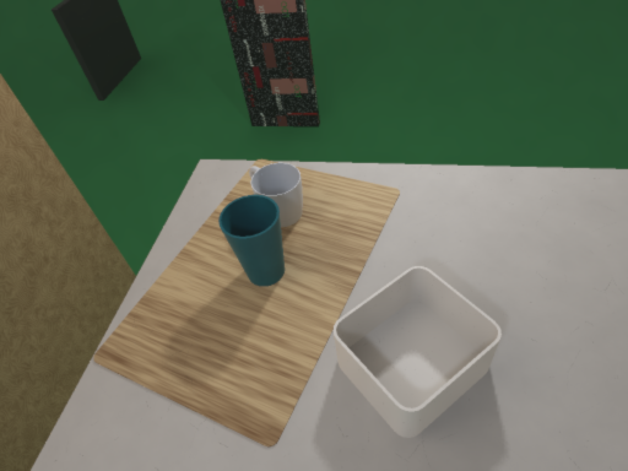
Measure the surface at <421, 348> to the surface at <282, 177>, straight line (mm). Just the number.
325
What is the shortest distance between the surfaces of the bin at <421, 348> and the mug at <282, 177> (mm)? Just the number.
203
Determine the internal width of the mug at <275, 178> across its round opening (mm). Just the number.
70
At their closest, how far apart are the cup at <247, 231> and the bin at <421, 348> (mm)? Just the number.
127
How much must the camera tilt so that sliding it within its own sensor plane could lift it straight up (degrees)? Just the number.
47
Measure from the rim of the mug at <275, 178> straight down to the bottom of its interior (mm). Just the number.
66
